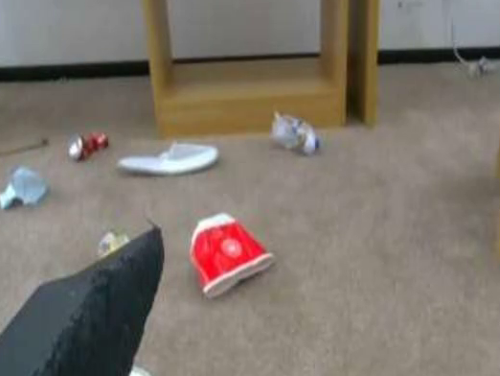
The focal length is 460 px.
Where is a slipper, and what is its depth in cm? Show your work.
Position in the image: (182, 157)
Edges: (117, 164), (218, 154)
Span in the image = sqrt((218 - 117)^2 + (164 - 154)^2) = 101 px
Real span: about 26.0 cm
Distance from the camera = focal length * real span / span in the image = 460 * 26.0 / 101 = 118.4 cm
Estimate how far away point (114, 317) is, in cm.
9.5
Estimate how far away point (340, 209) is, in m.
1.094
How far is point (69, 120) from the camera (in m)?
1.528
